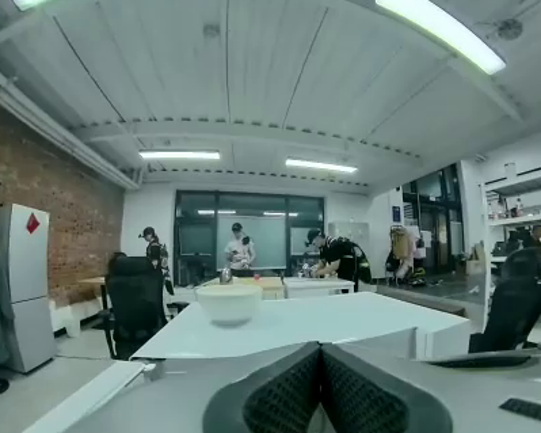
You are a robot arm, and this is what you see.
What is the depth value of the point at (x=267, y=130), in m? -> about 2.861 m
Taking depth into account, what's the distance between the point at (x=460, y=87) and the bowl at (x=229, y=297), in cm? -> about 285.8 cm
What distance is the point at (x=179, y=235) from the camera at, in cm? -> about 449.3 cm
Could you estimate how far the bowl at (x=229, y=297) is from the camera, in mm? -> about 279 mm
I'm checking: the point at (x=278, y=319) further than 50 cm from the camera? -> no
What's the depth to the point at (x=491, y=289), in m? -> about 1.427 m
